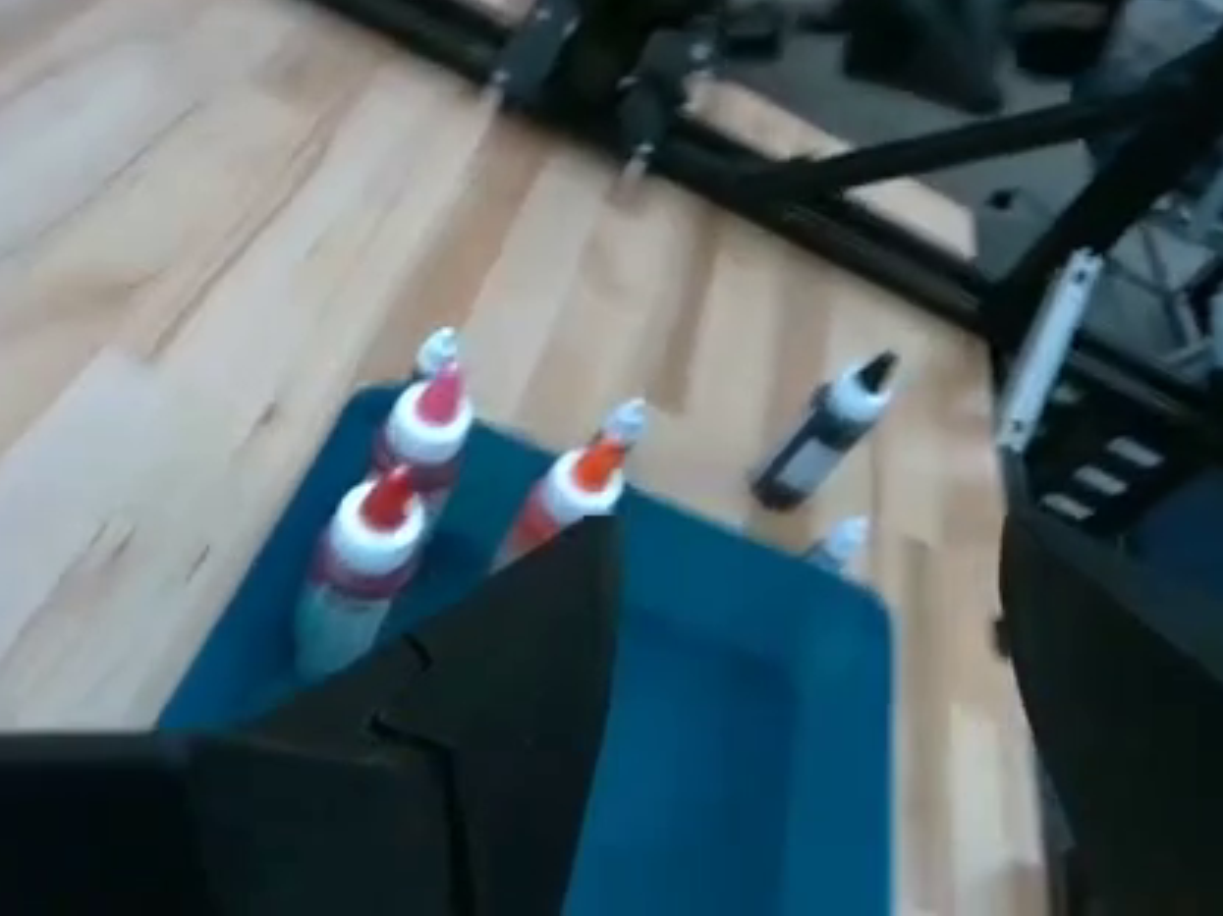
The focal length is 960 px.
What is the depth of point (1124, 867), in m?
0.080
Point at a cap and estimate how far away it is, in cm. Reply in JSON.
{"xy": [387, 502], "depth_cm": 30.6}
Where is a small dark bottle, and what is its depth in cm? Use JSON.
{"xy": [853, 399], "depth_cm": 48.7}
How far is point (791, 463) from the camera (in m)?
0.515
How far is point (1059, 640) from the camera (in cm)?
9.0
